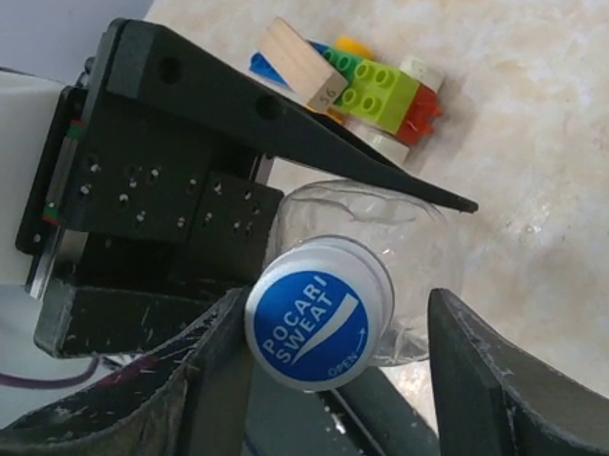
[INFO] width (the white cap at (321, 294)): 3 cm
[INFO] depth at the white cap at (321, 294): 13 cm
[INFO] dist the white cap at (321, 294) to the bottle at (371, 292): 1 cm
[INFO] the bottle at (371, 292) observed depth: 13 cm
